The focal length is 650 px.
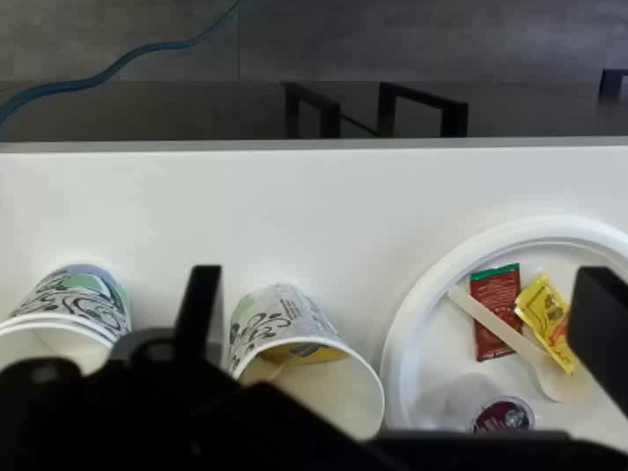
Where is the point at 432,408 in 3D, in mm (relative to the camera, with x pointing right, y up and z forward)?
(88, -129, 494)

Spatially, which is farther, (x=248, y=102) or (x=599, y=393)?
(x=248, y=102)

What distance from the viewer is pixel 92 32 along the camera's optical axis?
1166 millimetres

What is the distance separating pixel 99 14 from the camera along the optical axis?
3.799 feet

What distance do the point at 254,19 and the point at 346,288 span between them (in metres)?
0.88

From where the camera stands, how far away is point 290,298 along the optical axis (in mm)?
416

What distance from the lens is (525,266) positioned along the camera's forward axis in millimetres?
470

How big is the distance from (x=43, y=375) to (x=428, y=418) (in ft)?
1.40

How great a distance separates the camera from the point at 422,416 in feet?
1.61

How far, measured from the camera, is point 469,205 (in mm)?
452

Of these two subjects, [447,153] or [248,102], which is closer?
[447,153]

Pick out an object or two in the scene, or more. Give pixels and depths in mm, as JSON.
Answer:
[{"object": "yellow packet", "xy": [543, 316], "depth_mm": 481}, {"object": "white spoon", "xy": [516, 342], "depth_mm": 485}, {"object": "red packet", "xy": [501, 289], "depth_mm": 470}, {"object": "white plate", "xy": [407, 338], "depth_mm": 453}]

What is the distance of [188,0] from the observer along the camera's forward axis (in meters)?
1.18

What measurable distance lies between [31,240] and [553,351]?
1.230 ft

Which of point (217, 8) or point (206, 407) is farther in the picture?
point (217, 8)

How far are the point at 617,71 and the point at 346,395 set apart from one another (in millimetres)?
1229

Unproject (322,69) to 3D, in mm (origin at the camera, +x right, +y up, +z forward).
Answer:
(16, 324, 1252)

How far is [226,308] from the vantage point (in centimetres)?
43.7
